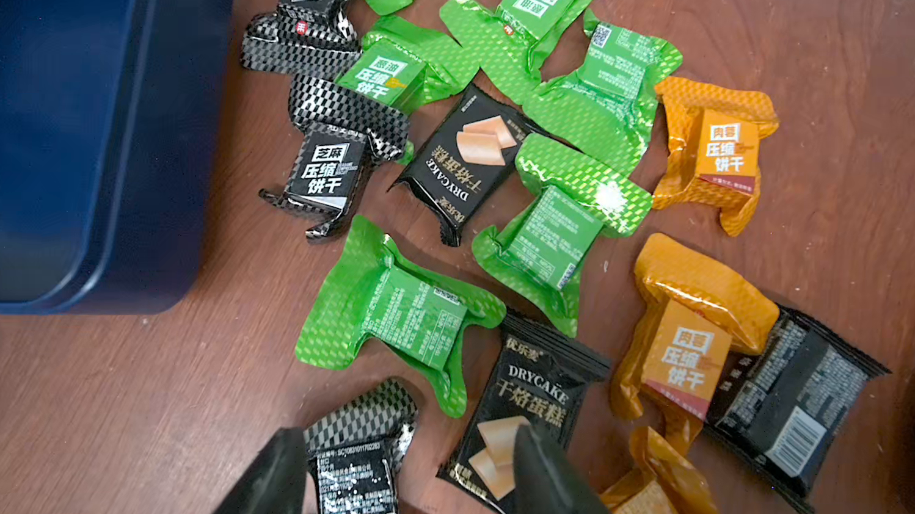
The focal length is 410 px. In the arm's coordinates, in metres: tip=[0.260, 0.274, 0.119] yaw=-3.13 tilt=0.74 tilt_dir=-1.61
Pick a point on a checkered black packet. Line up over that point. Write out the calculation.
Checkered black packet: at (357, 443)
Going straight down, the gripper lands at: (410, 402)
Error right in the picture: about -0.023 m
Error up in the picture: about -0.015 m
Picture right, in the arm's axes = (cos(yaw), sin(yaw)) = (cos(-3.13), sin(-3.13)) = (-1.000, -0.012)
Picture up, in the arm's axes = (-sin(yaw), cos(yaw)) = (0.012, -1.000)
Move = error right * picture right + error up * picture up = -0.023 * (-1.000, -0.012) + (-0.015) * (0.012, -1.000) = (0.023, 0.015) m
Target = tip + move = (0.260, 0.274) + (0.023, 0.015) = (0.283, 0.289) m
Length of the move = sqrt(0.023^2 + 0.015^2) = 0.027 m
Lined up already (within 0.02 m)? 0.027 >= 0.02, so no
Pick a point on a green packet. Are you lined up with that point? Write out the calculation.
Green packet: at (390, 300)
Going straight down, the gripper lands at: (410, 402)
Error right in the picture: about -0.011 m
Error up in the picture: about 0.043 m
Picture right, in the arm's axes = (cos(yaw), sin(yaw)) = (cos(-3.13), sin(-3.13)) = (-1.000, -0.012)
Picture up, in the arm's axes = (-sin(yaw), cos(yaw)) = (0.012, -1.000)
Move = error right * picture right + error up * picture up = -0.011 * (-1.000, -0.012) + 0.043 * (0.012, -1.000) = (0.012, -0.043) m
Target = tip + move = (0.260, 0.274) + (0.012, -0.043) = (0.272, 0.231) m
Length of the move = sqrt(0.012^2 + (-0.043)^2) = 0.045 m
Lined up (within 0.02 m)? 0.045 >= 0.02, so no
